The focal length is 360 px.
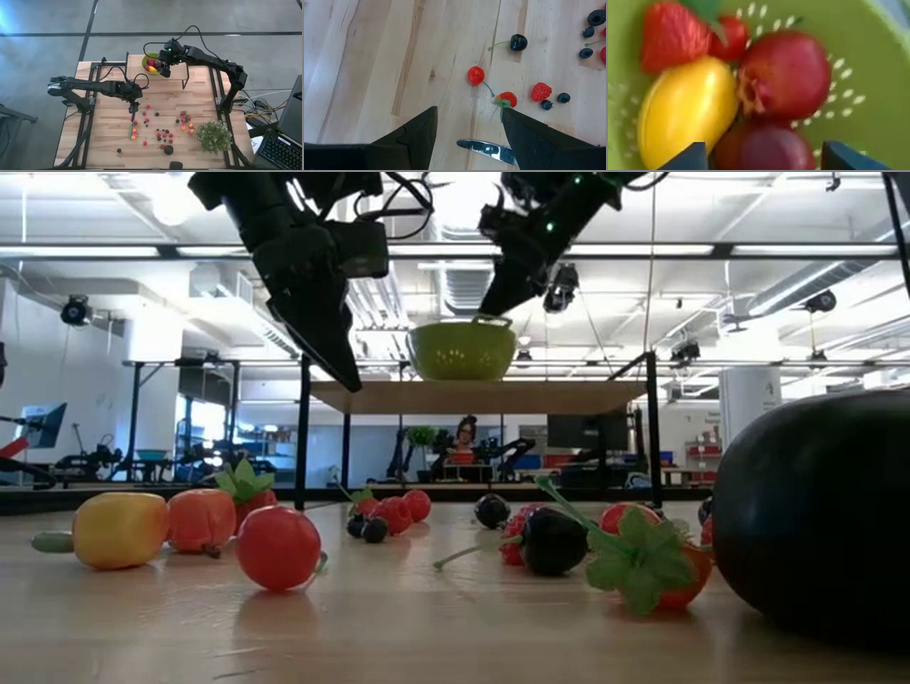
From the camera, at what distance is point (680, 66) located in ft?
0.539

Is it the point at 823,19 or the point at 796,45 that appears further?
the point at 823,19

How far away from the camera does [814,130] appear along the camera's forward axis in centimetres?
20.0

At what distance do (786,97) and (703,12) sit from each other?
54mm

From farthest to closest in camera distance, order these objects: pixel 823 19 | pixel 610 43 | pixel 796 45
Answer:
pixel 823 19 > pixel 796 45 > pixel 610 43

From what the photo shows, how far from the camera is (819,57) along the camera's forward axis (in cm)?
17.4

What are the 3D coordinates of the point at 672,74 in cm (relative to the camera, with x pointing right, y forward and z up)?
(-3.9, 16.3, 0.5)

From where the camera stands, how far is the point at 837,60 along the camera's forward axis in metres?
0.197

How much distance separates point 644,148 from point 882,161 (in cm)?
10.7

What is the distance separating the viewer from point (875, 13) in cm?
17.7

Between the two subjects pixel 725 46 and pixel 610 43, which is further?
pixel 725 46

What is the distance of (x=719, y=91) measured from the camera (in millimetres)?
166

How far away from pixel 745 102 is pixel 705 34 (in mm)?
36

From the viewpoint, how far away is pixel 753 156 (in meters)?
0.153

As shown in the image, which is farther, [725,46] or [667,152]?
[725,46]

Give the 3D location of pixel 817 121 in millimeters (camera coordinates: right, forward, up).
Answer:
(32, 201, -20)

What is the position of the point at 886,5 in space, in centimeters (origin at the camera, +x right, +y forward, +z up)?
(59.1, 175.2, 37.3)

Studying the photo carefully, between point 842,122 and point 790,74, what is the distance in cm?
4.6

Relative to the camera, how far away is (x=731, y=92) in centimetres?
17.1

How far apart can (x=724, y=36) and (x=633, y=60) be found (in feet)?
0.144

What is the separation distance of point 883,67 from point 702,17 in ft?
0.293

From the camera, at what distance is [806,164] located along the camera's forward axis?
6.21 inches

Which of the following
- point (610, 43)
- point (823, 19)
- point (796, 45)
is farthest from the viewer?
point (823, 19)
